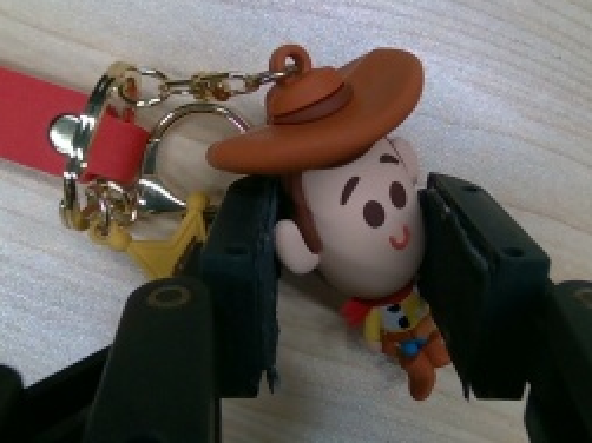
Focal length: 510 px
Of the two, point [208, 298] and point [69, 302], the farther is point [69, 302].
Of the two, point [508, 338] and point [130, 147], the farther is point [130, 147].
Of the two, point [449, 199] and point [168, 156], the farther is point [168, 156].
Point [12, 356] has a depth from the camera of 105 millimeters.
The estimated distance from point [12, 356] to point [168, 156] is 51 millimeters.
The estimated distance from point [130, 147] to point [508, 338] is 74 millimeters.
